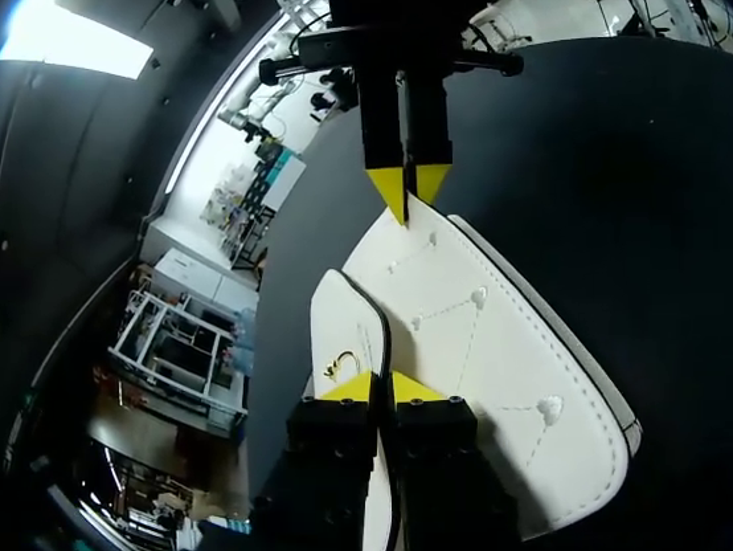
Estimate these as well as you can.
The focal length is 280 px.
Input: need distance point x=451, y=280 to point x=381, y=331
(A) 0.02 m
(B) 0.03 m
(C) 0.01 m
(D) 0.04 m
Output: (D)
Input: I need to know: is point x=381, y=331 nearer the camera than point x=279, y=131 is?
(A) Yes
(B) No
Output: (A)
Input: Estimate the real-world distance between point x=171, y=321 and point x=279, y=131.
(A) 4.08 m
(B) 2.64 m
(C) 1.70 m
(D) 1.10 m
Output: (A)
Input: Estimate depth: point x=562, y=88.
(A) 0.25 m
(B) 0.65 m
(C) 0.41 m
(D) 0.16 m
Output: (D)
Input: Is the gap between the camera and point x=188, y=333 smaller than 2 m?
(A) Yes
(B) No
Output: (B)
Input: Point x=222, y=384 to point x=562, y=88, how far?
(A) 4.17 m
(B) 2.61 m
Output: (A)
